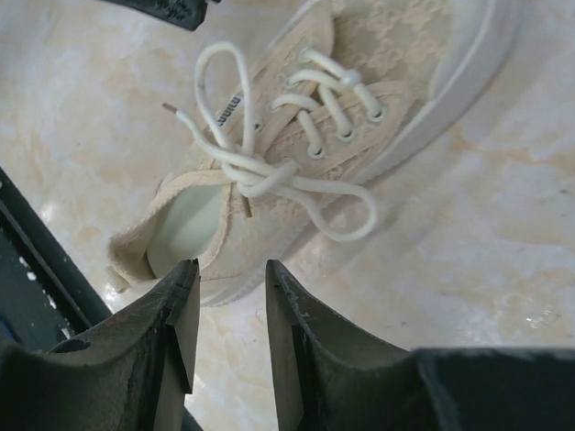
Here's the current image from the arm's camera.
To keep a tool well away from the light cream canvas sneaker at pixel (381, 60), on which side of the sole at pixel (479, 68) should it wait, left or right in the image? right
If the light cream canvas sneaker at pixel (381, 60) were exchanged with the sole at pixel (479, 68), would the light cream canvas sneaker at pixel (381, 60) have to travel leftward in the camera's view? no
